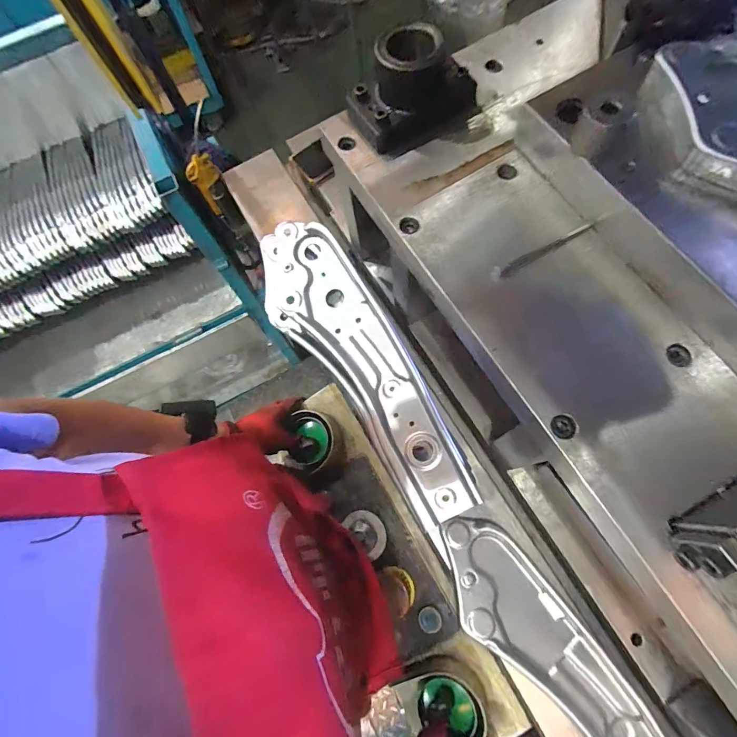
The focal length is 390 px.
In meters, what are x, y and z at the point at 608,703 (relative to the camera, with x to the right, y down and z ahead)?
(0.269, 0.374, 0.435)

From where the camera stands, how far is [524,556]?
0.486 m

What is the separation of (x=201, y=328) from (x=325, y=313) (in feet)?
2.061

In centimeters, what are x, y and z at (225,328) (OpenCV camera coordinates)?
(-37.5, -10.5, 101.7)

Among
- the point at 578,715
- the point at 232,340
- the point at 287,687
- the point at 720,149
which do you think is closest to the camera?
the point at 287,687

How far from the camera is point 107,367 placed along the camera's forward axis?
3.215 feet

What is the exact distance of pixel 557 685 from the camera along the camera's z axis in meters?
0.435

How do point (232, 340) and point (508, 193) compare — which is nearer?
point (508, 193)

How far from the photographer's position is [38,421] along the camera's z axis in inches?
10.13

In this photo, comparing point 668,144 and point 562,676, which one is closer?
point 668,144

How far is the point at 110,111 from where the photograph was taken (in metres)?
0.958

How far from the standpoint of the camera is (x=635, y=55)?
370 millimetres

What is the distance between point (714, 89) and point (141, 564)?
53.7 cm

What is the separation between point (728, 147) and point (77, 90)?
4.001 feet

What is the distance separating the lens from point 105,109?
3.120 ft

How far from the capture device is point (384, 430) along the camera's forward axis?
1.585ft

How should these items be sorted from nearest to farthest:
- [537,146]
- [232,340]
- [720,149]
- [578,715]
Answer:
[720,149], [537,146], [578,715], [232,340]

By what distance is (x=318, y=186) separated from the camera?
0.691m

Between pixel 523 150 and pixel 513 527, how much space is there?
0.441 m

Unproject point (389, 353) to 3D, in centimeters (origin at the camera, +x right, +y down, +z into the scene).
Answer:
(2.7, -1.9, 49.1)

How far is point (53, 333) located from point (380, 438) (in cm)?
99.6

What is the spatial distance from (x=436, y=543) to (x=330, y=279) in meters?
0.371

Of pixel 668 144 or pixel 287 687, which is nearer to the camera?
pixel 287 687
